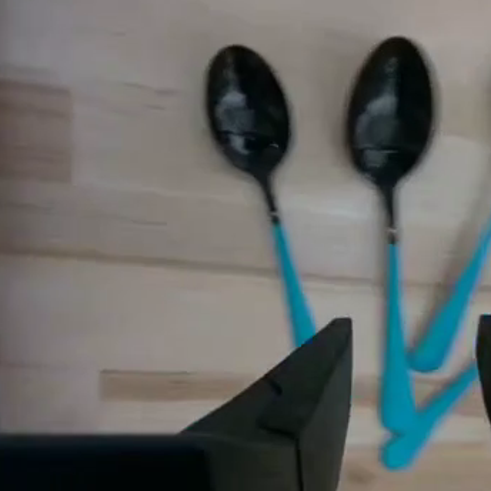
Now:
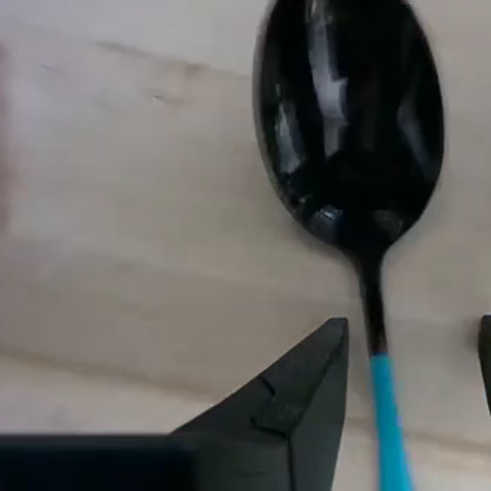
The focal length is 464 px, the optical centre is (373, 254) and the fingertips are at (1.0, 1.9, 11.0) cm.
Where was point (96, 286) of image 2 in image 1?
[126, 208]
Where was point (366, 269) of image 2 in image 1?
[262, 184]
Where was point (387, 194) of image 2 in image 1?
[268, 142]
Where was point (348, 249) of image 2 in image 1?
[253, 170]
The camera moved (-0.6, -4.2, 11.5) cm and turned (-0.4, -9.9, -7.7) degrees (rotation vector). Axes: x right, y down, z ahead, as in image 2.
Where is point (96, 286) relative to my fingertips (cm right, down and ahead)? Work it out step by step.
Match in image 1: (126, 208)
Lens distortion: small
Without the rotation = (126, 208) rotated by (0.4, 9.9, 7.7) degrees = (228, 183)
Shift in x = 228 − 96 = 132 px
Pixels from centre = 228 − 373 = -145 px
Depth = (focal length × move right − pixels from centre × move ahead) ÷ shift = (464 × (-0.6) − (-145) × 11.5) ÷ 132 = (-278.4 − (-1667.5)) ÷ 132 = 1389.1 ÷ 132 = 10.5 cm
Right of the camera = (x − centre x) × depth ÷ focal length = (96 − 373) × 10.5 ÷ 464 = -6.3 cm
Down from the camera = (y − centre y) × depth ÷ focal length = (286 − 254) × 10.5 ÷ 464 = 0.7 cm
From the fingertips = (right, down, depth) − fingertips = (-6.3, 0.7, 10.5) − (1.0, 1.9, 11.0) = (-7.3, -1.2, -0.5) cm
Is that point where the fingertips would close? no
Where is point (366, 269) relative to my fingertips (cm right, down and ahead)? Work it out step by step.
Match in image 1: (262, 184)
Lens distortion: small
Without the rotation = (262, 184) rotated by (0.4, 9.9, 7.7) degrees = (354, 174)
Shift in y = 174 − 269 = -95 px
Pixels from centre = 174 − 254 = -80 px
Depth = (focal length × move down − pixels from centre × move ahead) ÷ shift = (464 × (-4.2) − (-80) × 11.5) ÷ (-95) = (-1948.8 − (-920)) ÷ (-95) = -1028.8 ÷ (-95) = 10.8 cm
Right of the camera = (x − centre x) × depth ÷ focal length = (366 − 373) × 10.8 ÷ 464 = -0.2 cm
Down from the camera = (y − centre y) × depth ÷ focal length = (269 − 254) × 10.8 ÷ 464 = 0.3 cm
From the fingertips = (right, down, depth) − fingertips = (-0.2, 0.3, 10.8) − (1.0, 1.9, 11.0) = (-1.2, -1.6, -0.2) cm
Is that point where the fingertips would close? maybe
